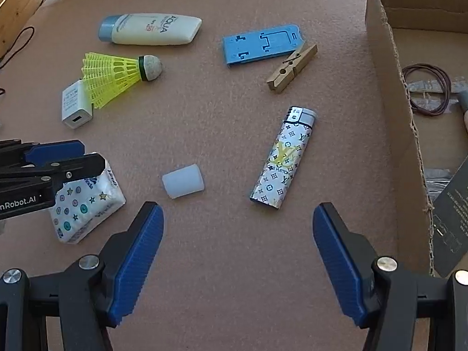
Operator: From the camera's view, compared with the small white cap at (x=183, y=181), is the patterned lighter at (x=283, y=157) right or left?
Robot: Right.
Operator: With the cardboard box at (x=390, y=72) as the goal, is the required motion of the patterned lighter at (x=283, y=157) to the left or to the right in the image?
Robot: Right.
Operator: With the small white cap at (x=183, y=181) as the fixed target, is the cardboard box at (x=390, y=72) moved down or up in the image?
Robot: Down.
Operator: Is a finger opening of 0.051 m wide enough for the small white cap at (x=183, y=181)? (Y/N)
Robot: Y.
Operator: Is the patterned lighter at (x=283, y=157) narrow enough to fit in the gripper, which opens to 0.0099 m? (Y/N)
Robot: N.
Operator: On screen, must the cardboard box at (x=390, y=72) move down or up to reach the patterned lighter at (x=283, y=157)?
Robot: Down.
